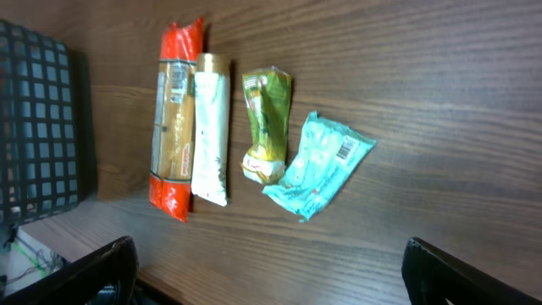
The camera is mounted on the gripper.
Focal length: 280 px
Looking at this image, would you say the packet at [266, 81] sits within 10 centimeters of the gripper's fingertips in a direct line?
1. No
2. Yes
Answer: 1.
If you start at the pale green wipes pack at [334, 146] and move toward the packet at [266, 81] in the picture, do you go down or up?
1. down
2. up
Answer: 2.
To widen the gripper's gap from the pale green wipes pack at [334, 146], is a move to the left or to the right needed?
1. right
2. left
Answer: 2.
